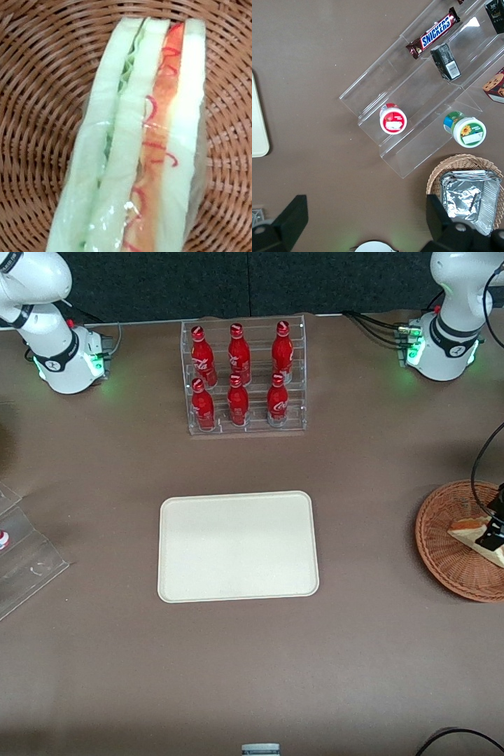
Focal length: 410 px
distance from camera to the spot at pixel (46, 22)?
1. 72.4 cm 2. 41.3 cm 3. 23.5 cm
3. 23.5 cm
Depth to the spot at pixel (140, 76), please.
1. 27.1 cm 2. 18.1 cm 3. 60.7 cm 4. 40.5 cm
2. 18.1 cm
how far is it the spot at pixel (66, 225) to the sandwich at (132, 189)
2.7 cm
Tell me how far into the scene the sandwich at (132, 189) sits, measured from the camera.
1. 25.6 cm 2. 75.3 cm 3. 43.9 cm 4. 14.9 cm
4. 14.9 cm
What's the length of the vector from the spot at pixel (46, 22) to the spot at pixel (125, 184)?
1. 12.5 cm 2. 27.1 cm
1. 12.5 cm
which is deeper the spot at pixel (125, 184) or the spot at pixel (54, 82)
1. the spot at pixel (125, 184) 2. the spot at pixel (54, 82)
2. the spot at pixel (54, 82)
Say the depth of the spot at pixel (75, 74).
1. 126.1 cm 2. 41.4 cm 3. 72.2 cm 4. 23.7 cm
4. 23.7 cm
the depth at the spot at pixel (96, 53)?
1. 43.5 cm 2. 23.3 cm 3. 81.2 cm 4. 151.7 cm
2. 23.3 cm
